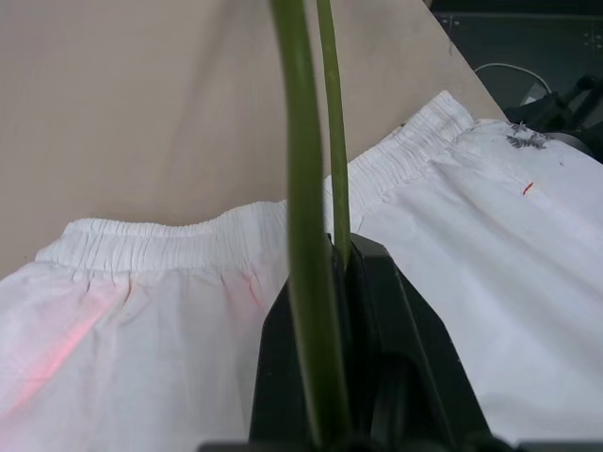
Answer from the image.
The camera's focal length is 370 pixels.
The range from the camera to the point at x=204, y=212 is 201 mm.
The camera depth at the point at x=368, y=110 is 227 mm.
The camera depth at the point at x=578, y=164 is 179 mm.
